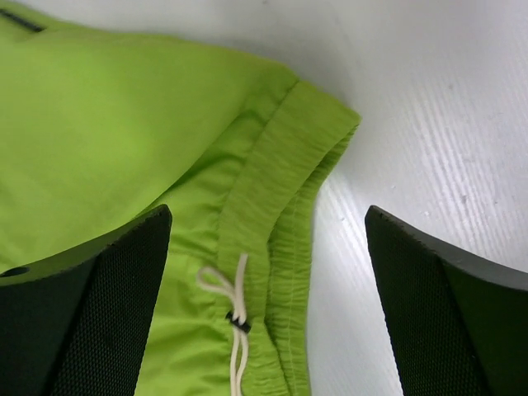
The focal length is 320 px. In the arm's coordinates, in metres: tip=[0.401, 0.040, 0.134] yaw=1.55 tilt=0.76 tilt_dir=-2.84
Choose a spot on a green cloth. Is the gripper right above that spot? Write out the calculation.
Green cloth: at (121, 124)
Spot straight below the gripper: (305, 200)
Offset right in the image ≈ -0.154 m
Offset up in the image ≈ 0.060 m
Image right, in the arm's axes = (cos(yaw), sin(yaw)) = (cos(1.55), sin(1.55)) = (0.021, 1.000)
Image up, in the arm's axes = (-sin(yaw), cos(yaw)) = (-1.000, 0.021)
Move = offset right × image right + offset up × image up = -0.154 × (0.021, 1.000) + 0.060 × (-1.000, 0.021) = (-0.063, -0.153) m
Target = tip + move = (0.401, 0.040) + (-0.063, -0.153) = (0.338, -0.113) m
Length of the move = √((-0.063)² + (-0.153)²) = 0.165 m
Lined up (within 0.02 m)? 0.165 ≥ 0.02, so no
